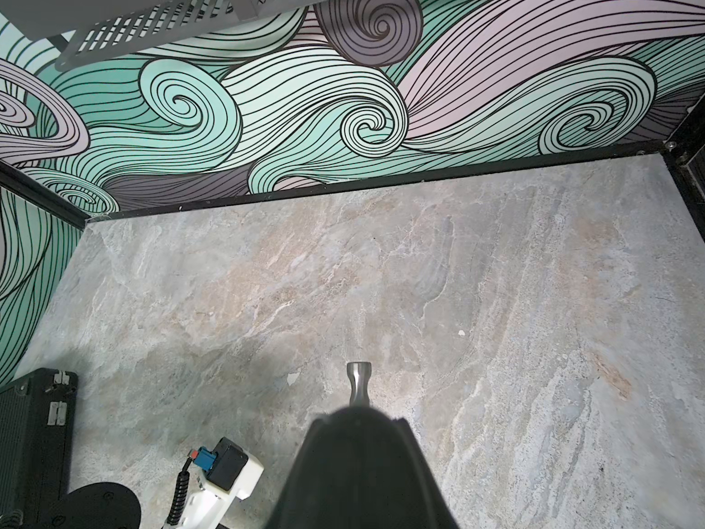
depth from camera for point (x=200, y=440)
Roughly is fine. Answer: 0.44 metres
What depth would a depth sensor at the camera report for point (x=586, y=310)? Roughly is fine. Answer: 0.40 metres
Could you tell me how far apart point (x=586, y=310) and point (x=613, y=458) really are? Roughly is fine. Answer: 0.16 metres
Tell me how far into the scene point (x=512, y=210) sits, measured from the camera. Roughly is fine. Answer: 0.48 metres
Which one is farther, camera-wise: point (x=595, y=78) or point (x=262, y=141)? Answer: point (x=262, y=141)
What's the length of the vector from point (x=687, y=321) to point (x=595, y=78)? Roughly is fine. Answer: 0.32 metres
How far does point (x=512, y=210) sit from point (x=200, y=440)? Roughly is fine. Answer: 0.57 metres
